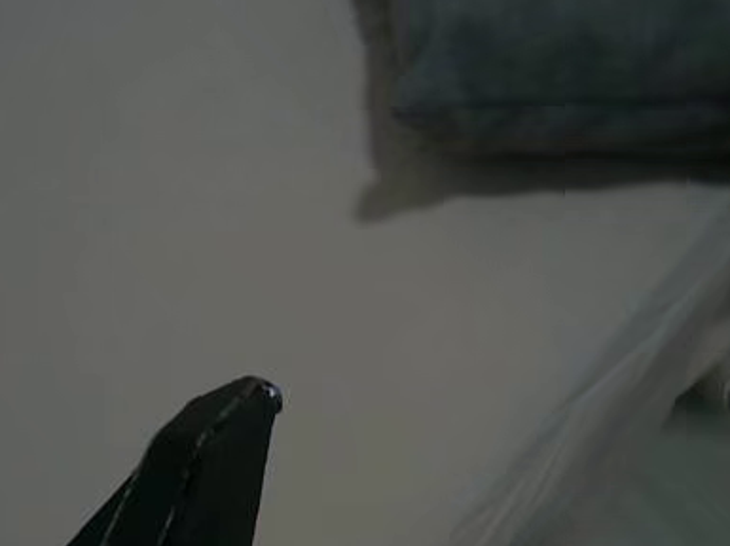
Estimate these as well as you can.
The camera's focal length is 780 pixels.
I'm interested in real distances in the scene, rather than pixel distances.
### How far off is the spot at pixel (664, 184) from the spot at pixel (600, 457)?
16.2 cm

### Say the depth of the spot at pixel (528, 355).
38.4 cm

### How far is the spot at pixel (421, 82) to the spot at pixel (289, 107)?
14.3 cm

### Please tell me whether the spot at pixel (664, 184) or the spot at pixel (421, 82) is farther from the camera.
The spot at pixel (664, 184)

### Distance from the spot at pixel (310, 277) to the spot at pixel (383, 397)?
7.9 cm

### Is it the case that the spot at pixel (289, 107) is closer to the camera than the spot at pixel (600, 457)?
No

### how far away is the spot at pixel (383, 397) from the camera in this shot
37.4 cm

